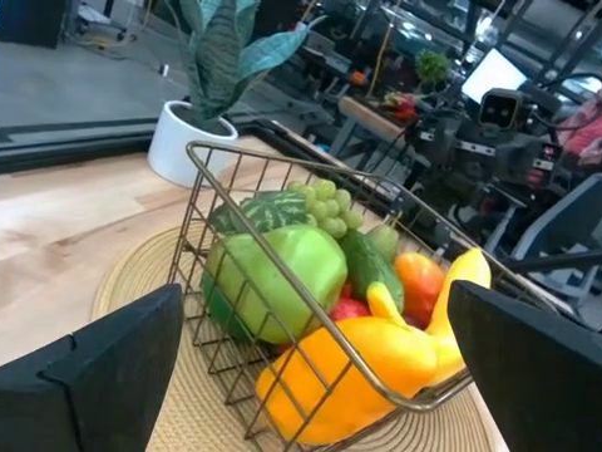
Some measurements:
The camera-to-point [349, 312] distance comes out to 0.312 m.
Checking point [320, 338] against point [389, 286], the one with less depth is point [320, 338].
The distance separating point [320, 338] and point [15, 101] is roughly 2.632 m.
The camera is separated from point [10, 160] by 0.360 m.
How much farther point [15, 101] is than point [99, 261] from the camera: 1.845 m.
